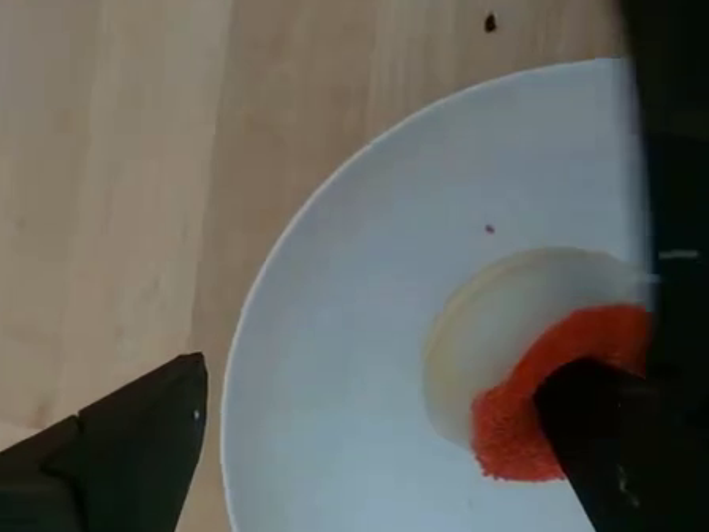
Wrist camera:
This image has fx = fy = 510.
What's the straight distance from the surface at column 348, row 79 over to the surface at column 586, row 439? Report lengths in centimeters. roughly 12.8 cm
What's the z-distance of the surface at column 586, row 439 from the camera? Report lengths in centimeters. roughly 9.0 cm
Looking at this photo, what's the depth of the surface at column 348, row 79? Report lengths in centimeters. roughly 16.9 cm
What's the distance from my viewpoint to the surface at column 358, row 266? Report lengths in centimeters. roughly 15.6 cm
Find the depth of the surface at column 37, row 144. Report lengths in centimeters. roughly 18.2 cm
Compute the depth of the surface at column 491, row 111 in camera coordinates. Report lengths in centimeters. roughly 14.1 cm
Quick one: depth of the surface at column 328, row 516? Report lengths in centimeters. roughly 16.0 cm
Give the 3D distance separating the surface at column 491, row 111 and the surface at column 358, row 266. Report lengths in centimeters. roughly 5.7 cm
